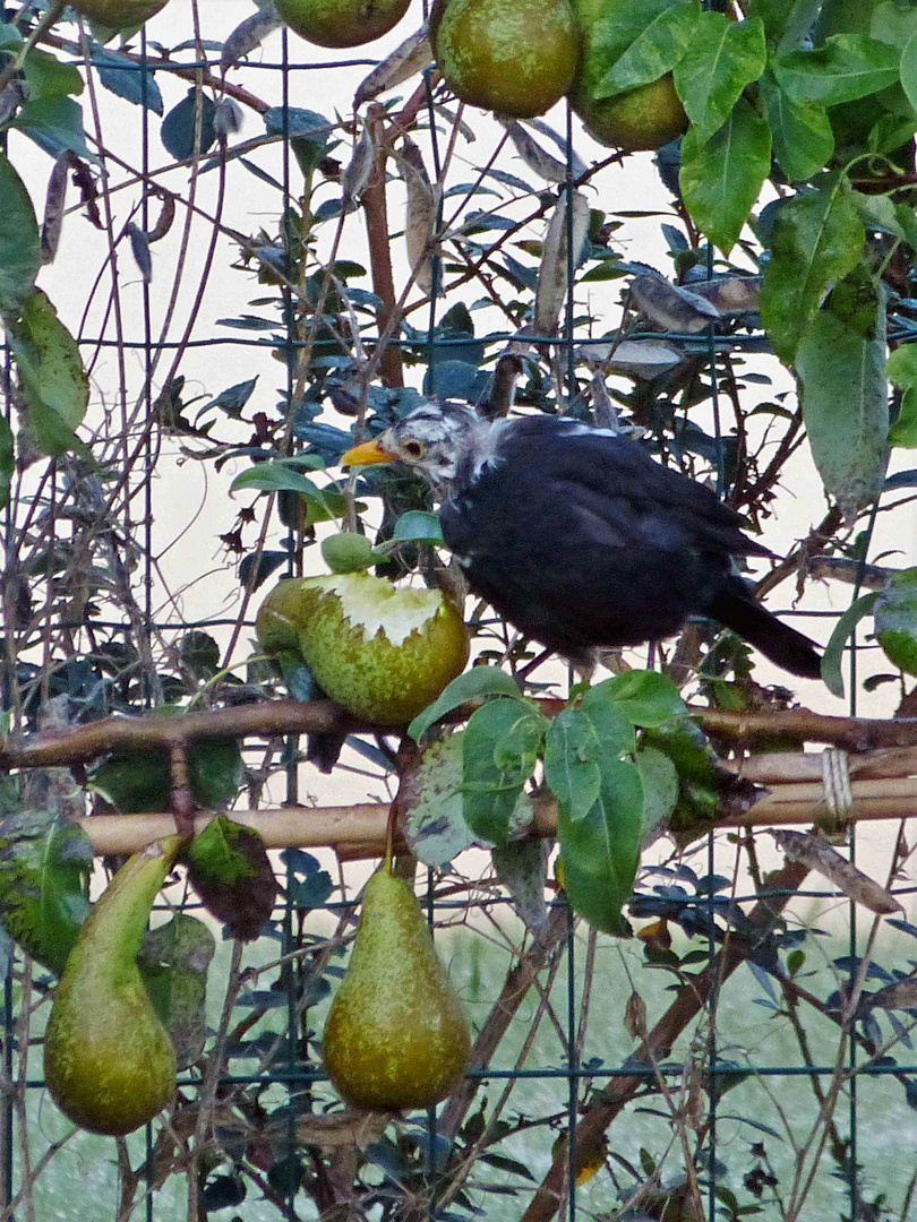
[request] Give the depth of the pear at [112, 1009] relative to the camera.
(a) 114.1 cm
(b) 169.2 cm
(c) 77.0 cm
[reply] c
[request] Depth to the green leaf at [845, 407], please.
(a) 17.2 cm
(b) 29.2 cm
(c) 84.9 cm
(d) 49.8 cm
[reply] c
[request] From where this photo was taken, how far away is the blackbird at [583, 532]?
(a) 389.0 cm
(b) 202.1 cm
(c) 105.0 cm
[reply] c
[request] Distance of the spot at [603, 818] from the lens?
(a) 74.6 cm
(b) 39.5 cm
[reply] a
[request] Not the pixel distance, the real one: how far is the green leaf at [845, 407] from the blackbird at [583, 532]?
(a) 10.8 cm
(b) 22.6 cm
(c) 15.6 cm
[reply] b
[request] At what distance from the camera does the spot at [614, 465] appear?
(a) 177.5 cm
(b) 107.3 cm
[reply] b
